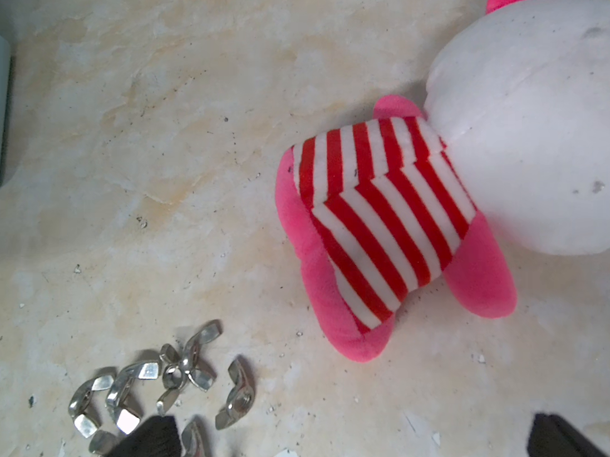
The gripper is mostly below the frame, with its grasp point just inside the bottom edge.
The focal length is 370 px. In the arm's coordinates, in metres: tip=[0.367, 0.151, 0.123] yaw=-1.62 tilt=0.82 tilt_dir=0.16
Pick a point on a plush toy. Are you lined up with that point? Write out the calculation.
Plush toy: at (561, 137)
Going straight down, the gripper lands at: (384, 399)
Error right in the image ≈ 0.077 m
Error up in the image ≈ 0.091 m
Image right, in the arm's axes = (cos(yaw), sin(yaw)) = (cos(-1.62), sin(-1.62)) = (-0.049, -0.999)
Image up, in the arm's axes = (-sin(yaw), cos(yaw)) = (0.999, -0.049)
Move = error right × image right + error up × image up = 0.077 × (-0.049, -0.999) + 0.091 × (0.999, -0.049) = (0.087, -0.081) m
Target = tip + move = (0.367, 0.151) + (0.087, -0.081) = (0.454, 0.070) m
Distance to move = √(0.087² + (-0.081)²) = 0.119 m
Lined up (within 0.02 m)? 0.119 ≥ 0.02, so no
